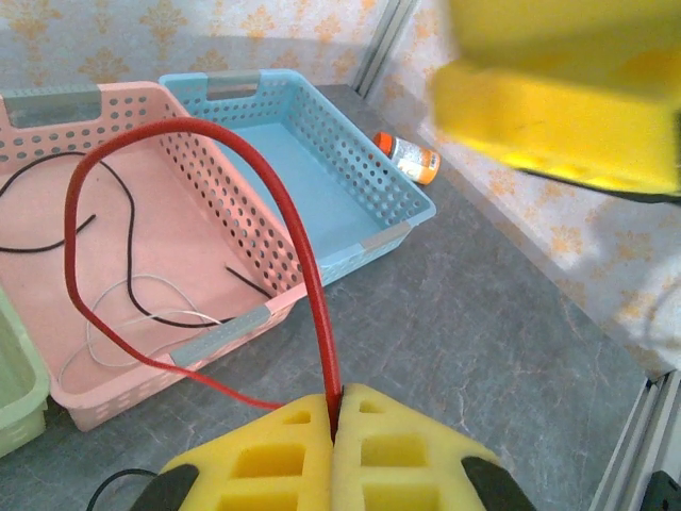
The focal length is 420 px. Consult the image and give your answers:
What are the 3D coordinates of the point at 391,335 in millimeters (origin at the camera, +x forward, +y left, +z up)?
(463, -61, -88)

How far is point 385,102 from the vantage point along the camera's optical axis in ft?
2.758

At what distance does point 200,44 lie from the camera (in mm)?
567

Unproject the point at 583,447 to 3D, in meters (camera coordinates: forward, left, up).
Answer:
(0.468, -0.280, -0.216)

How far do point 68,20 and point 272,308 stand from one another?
15.65 inches

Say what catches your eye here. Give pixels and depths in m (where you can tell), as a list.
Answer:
- pink basket (213, 202): 0.444 m
- red cable (318, 309)

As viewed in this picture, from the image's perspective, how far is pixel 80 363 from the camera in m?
0.322

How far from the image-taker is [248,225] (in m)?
0.413

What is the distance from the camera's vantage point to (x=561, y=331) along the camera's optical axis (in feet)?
1.917

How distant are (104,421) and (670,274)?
0.725m

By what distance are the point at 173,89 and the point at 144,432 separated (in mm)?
363

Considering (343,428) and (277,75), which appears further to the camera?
(277,75)

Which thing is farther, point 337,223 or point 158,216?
point 337,223

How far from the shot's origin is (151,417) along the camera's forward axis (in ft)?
1.053

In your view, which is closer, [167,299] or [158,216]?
[167,299]

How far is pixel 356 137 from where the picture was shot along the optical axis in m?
0.548

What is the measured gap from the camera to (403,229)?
17.85 inches

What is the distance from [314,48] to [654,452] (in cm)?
75.7
